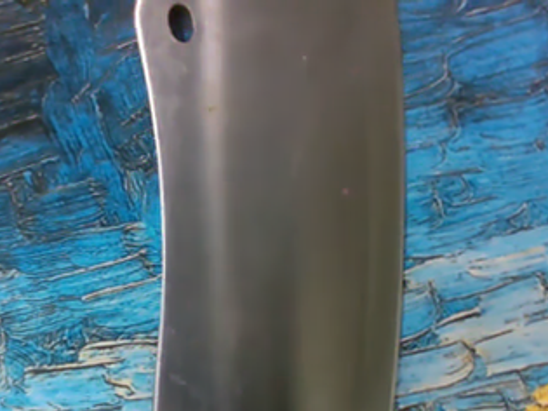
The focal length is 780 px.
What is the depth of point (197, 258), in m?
0.23
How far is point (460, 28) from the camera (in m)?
0.26
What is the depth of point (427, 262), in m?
0.26
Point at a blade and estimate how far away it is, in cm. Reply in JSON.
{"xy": [275, 86], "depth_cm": 22.2}
